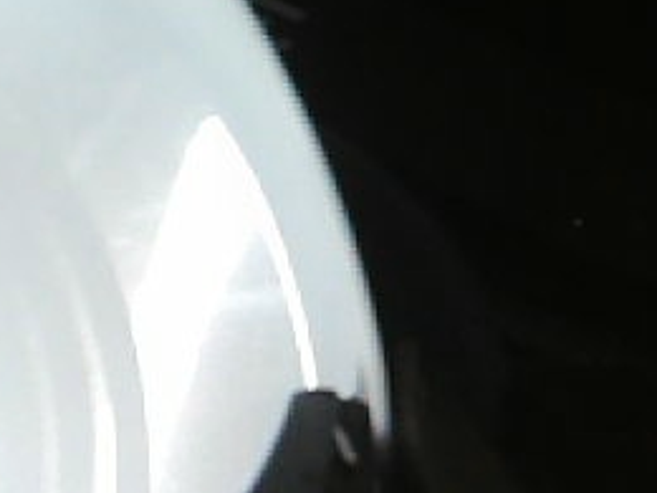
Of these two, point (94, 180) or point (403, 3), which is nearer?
point (94, 180)

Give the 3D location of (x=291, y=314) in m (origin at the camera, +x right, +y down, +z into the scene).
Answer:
(-0.004, 0.007, 0.131)

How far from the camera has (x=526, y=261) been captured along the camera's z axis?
0.683ft

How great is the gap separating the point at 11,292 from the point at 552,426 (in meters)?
0.098

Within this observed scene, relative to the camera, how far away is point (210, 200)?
134 mm

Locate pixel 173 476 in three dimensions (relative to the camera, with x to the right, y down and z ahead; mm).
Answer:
(-17, 25, 138)

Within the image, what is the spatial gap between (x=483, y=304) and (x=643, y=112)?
42 millimetres

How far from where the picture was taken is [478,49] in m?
0.213

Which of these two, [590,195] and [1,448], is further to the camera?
[590,195]

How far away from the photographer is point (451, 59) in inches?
8.42

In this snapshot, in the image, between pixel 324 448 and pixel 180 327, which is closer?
pixel 324 448

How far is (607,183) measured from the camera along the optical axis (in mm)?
208

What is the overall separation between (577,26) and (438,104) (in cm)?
2.7

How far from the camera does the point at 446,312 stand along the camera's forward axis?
210mm

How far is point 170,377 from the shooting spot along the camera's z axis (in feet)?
0.451

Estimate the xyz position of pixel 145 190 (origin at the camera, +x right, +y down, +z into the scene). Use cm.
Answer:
(-2.0, -0.6, 13.7)

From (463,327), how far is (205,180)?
0.085m

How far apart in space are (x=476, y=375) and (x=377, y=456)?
110 millimetres

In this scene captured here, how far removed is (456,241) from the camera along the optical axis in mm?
211

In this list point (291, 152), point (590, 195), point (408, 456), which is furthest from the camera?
point (590, 195)

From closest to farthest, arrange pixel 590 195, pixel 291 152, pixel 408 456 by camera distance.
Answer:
pixel 408 456 → pixel 291 152 → pixel 590 195

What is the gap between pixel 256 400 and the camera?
13.3cm
